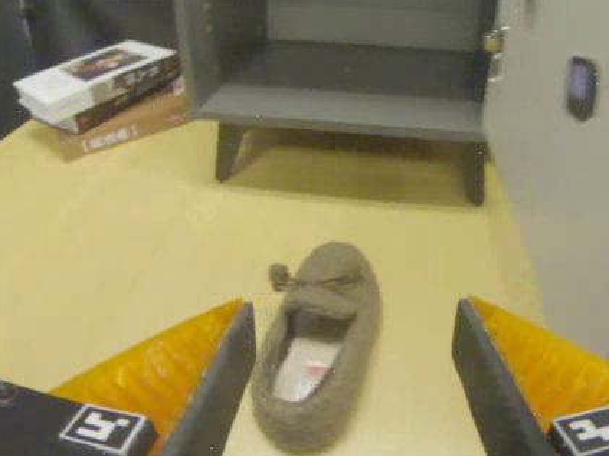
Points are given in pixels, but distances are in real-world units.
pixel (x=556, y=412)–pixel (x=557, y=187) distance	22.0 centimeters.
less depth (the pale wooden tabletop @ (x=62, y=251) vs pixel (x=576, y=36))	Pixel (x=576, y=36).
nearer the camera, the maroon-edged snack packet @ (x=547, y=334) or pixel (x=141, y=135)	Not visible.
